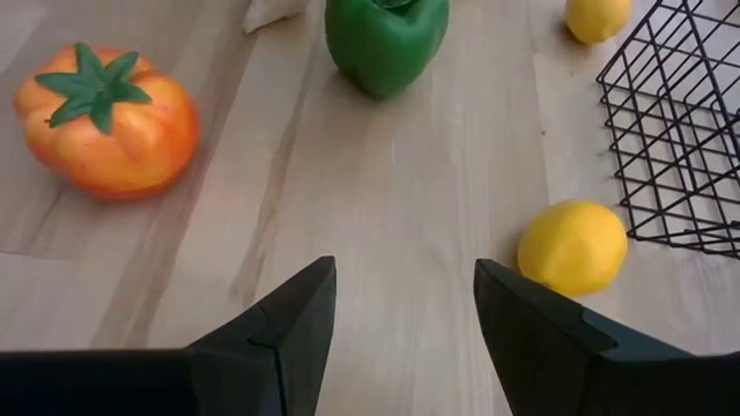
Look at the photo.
Q1. If the photo is cropped starting at the upper edge, would the green pepper at column 384, row 32 be removed before the lemon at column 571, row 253?
A1. yes

Q2. Is the gripper's left side, from the camera's view, the side facing the lemon?
A2. no

Q3. If this photo were flipped top-to-bottom, would the lemon appear to the right or left of the green pepper at column 384, row 32?
A3. right

